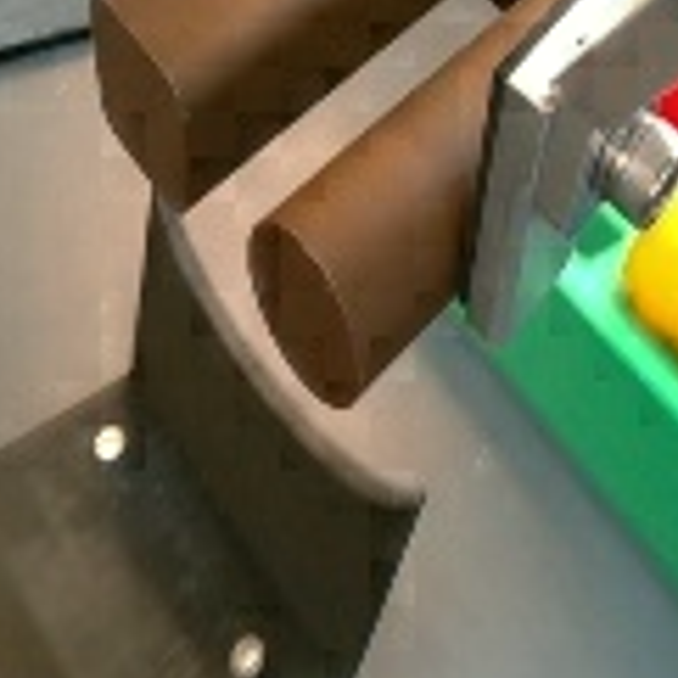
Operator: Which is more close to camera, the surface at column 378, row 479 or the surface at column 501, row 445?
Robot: the surface at column 378, row 479
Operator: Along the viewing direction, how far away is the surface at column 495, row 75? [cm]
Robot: approx. 11.1 cm
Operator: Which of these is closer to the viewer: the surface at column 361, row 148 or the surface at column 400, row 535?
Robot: the surface at column 361, row 148
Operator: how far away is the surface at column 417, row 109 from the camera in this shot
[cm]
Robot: approx. 13.6 cm
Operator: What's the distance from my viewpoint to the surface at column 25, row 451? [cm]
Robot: approx. 29.9 cm
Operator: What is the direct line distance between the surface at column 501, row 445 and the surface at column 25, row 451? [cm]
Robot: approx. 19.2 cm
